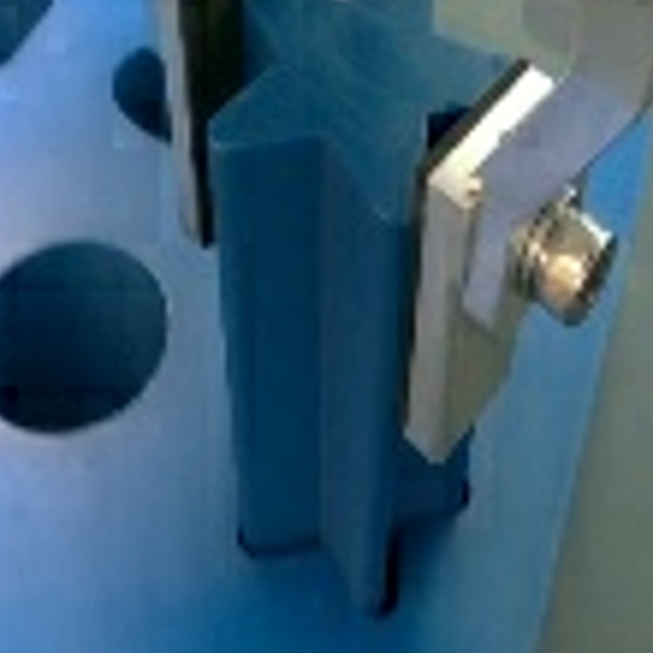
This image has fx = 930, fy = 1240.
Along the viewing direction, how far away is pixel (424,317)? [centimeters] Pixel (424,317) sits about 12.4 centimeters away.
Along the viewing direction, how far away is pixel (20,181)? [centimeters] Pixel (20,181) sits about 22.4 centimeters away.
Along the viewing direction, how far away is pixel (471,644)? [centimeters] Pixel (471,644) sits about 16.6 centimeters away.
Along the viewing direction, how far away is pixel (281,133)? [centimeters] Pixel (281,133) sits about 12.9 centimeters away.
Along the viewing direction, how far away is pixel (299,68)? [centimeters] Pixel (299,68) sits about 13.7 centimeters away.
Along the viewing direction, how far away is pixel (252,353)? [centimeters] Pixel (252,353) sits about 14.3 centimeters away.
